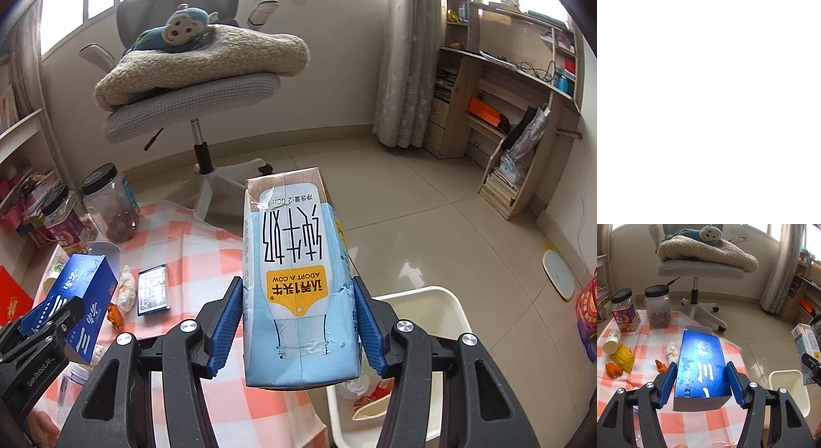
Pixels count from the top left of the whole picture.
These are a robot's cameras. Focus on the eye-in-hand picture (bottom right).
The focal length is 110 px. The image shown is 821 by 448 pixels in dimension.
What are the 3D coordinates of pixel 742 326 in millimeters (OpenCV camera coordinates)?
(319, -92, 962)

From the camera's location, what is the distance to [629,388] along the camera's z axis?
20.8 cm

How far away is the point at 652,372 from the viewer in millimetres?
266

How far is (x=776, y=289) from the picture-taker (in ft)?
3.315

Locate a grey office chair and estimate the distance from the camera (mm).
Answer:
[700, 267], 383 mm

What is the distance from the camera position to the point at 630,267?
75.6 cm

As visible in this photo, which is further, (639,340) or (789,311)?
(789,311)

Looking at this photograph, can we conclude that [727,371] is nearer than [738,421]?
Yes

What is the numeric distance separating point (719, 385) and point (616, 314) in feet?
1.417

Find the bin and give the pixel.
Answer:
(790, 379)

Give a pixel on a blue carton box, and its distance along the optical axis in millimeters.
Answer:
(702, 365), 114 millimeters

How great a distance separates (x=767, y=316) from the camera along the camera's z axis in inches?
48.42

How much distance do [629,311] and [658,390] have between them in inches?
14.81

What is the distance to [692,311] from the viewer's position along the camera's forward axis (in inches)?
30.27

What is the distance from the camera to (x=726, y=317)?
1.025 m

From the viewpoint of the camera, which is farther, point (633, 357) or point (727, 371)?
point (633, 357)

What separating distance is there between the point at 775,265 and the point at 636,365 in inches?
60.79

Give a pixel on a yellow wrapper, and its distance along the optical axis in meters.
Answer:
(622, 357), 0.250 meters

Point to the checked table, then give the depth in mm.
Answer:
[686,421], 186 mm

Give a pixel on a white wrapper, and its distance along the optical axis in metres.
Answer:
(672, 351), 0.301 metres

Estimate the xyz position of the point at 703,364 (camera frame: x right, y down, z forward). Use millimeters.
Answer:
(-6, 31, 116)

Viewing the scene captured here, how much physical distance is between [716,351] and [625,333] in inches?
16.72

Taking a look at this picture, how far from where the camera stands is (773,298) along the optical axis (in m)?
1.098
